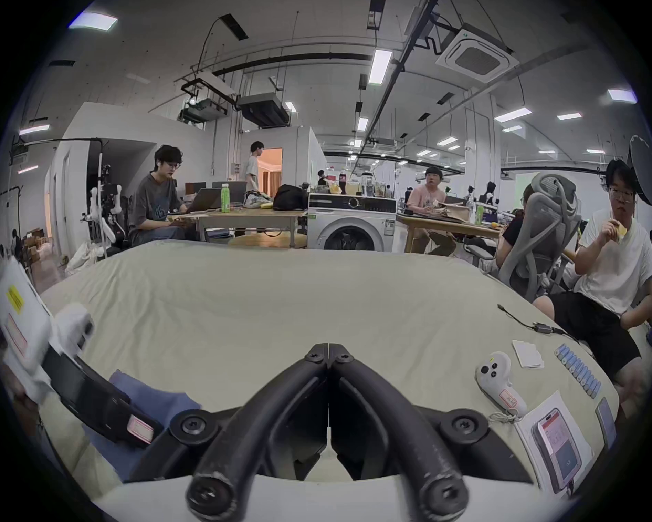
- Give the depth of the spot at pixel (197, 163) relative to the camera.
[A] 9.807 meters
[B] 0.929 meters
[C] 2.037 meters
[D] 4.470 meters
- [D]
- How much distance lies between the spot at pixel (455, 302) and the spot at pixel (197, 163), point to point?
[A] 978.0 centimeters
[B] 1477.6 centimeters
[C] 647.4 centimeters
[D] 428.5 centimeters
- [C]
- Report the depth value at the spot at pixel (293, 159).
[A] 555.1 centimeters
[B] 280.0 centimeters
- [A]
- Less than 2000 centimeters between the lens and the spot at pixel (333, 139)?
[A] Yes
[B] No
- [A]
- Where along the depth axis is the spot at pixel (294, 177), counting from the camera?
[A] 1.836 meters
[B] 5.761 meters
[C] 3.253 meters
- [B]
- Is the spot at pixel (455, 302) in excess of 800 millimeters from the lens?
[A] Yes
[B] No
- [B]
